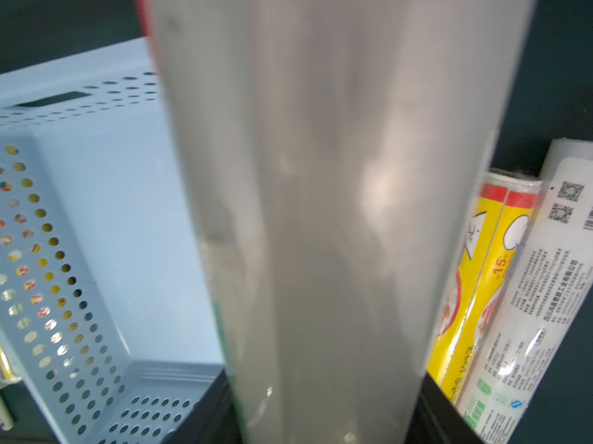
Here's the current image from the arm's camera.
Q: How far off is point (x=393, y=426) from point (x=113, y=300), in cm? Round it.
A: 34 cm
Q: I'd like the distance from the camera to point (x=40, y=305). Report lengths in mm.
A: 252 mm
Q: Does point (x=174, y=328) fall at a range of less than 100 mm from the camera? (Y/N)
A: N
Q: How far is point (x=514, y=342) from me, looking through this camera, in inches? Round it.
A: 7 in
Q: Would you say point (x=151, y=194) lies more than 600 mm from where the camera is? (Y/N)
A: N
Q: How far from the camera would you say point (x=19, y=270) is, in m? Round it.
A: 0.24 m
